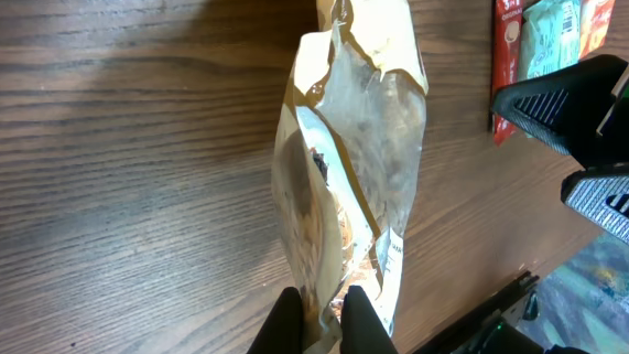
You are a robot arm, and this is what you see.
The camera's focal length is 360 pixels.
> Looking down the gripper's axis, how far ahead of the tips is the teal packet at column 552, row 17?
263 millimeters.
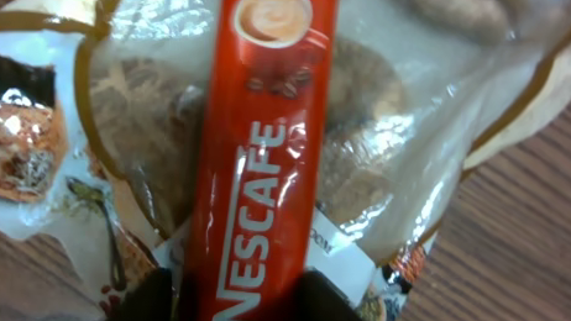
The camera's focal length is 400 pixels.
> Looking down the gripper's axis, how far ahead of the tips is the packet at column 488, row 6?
45 millimeters.
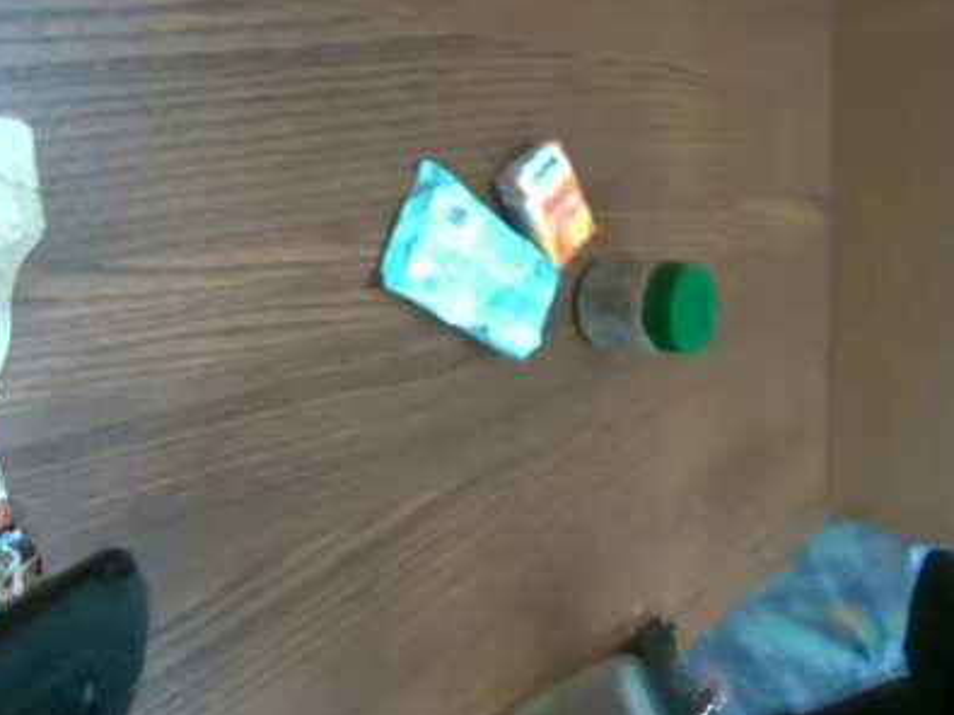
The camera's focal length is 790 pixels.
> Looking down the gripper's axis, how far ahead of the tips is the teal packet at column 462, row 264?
364 millimeters.
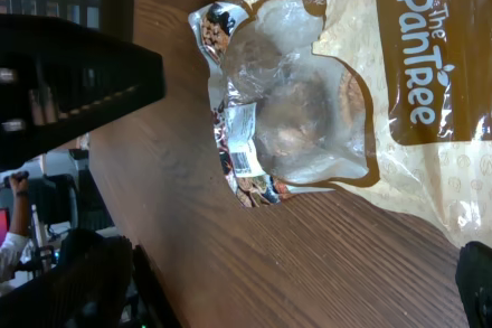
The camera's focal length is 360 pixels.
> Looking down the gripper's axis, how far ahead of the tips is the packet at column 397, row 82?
71 millimeters.
